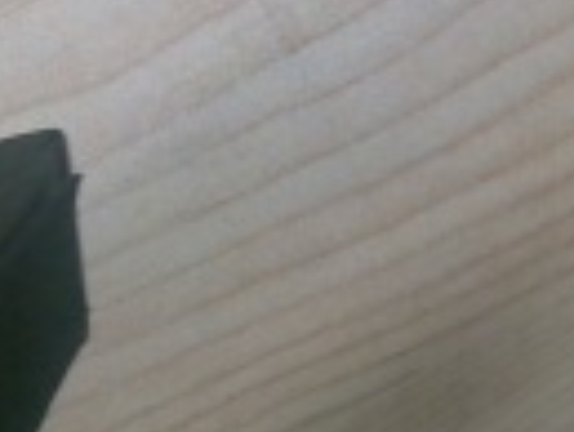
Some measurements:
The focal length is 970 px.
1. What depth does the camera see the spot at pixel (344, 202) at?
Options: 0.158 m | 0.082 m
0.158 m
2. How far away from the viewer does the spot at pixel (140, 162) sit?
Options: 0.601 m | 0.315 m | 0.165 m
0.165 m
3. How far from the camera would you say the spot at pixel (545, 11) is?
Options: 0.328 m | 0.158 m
0.158 m
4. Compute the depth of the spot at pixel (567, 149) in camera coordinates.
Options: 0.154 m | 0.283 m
0.154 m
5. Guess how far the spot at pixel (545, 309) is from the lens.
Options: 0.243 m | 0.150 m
0.150 m
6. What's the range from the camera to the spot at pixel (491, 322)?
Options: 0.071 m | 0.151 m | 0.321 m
0.151 m
